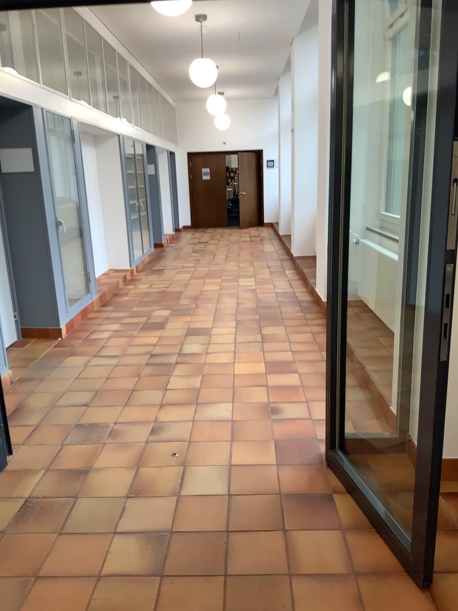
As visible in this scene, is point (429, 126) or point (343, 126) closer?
point (429, 126)

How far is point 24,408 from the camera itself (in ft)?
11.2

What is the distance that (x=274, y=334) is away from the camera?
4875 millimetres

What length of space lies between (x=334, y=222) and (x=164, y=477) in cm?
156

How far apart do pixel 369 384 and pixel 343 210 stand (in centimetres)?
150

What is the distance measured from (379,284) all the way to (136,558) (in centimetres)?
322

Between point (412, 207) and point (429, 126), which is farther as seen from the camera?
point (412, 207)

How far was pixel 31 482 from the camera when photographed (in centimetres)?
261

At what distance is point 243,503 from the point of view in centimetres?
239

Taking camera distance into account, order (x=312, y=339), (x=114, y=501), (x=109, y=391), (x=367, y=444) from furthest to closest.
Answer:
(x=312, y=339)
(x=109, y=391)
(x=367, y=444)
(x=114, y=501)

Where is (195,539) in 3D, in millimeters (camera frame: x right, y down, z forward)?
(-138, 1022, 2158)

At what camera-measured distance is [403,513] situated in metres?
2.19

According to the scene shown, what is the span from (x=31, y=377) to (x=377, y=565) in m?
2.93

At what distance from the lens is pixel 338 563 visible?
78.9 inches

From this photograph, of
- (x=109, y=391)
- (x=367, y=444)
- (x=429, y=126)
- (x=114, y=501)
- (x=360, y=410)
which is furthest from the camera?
(x=109, y=391)

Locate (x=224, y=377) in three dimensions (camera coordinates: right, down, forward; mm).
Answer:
(-29, 601, 3896)

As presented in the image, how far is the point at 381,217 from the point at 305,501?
3109 mm

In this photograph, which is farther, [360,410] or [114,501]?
[360,410]

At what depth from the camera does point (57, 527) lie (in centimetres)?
227

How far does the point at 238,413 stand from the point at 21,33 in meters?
3.50

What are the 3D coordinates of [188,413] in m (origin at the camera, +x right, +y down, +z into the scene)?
(-0.26, 0.75, 3.32)

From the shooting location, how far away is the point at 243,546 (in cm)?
211

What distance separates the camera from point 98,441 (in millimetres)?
2990
